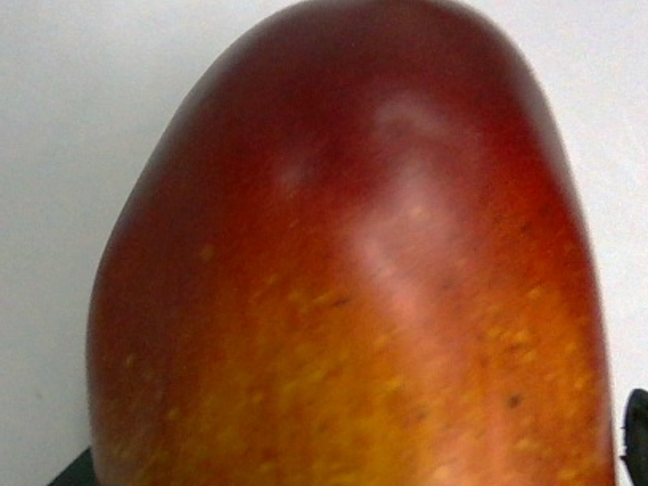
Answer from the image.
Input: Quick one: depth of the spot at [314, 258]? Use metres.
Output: 0.062
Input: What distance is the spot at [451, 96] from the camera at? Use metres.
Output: 0.069
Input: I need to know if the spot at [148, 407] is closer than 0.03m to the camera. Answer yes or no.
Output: No
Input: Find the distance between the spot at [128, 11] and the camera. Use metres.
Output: 0.129
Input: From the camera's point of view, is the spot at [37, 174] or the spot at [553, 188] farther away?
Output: spot at [37, 174]
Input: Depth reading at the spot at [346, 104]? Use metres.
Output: 0.067
